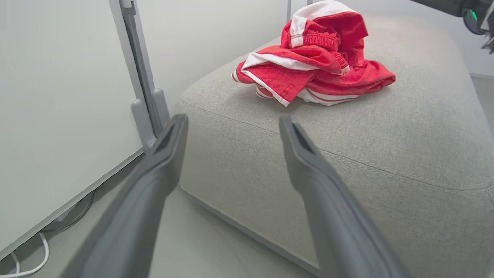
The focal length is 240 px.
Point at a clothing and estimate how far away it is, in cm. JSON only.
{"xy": [315, 69], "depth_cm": 34.7}
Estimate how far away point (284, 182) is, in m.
0.355
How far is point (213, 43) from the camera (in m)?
0.954
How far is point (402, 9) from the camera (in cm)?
107.6
